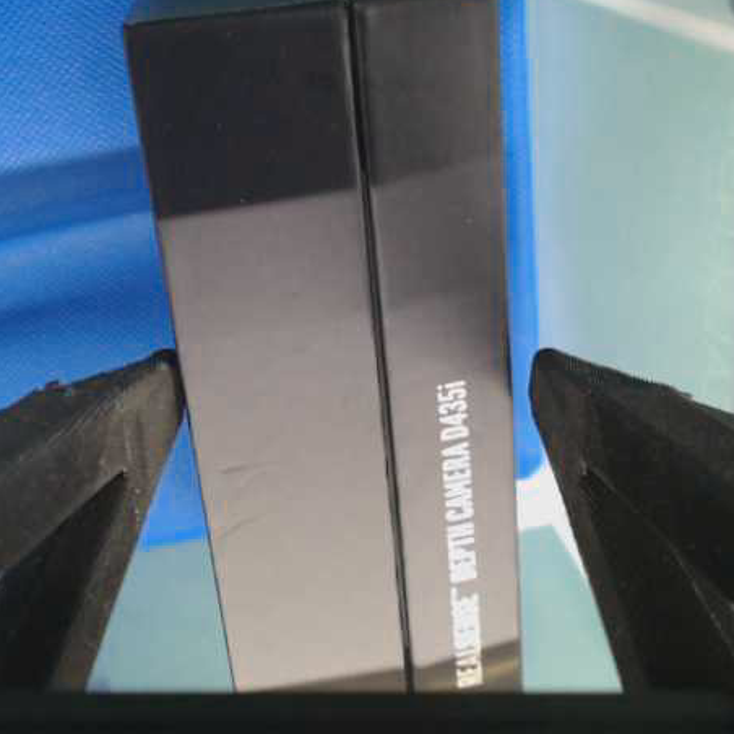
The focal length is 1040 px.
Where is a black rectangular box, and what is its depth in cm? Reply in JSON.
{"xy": [327, 327], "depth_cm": 15.0}
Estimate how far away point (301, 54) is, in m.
0.133
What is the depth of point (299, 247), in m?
0.144
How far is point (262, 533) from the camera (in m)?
0.162
